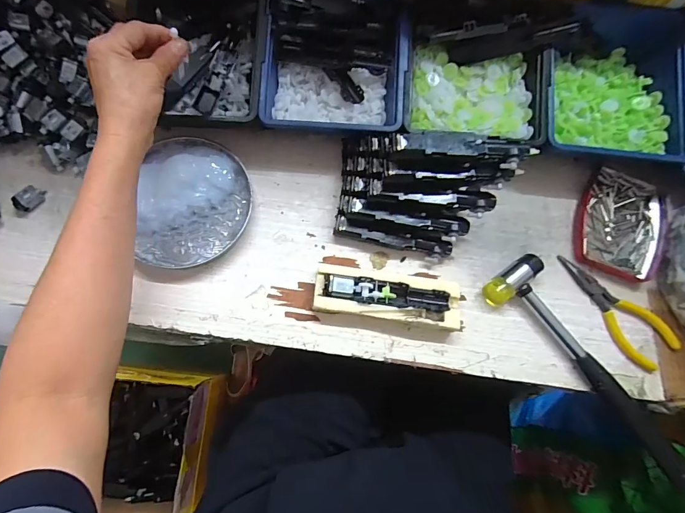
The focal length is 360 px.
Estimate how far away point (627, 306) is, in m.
0.356
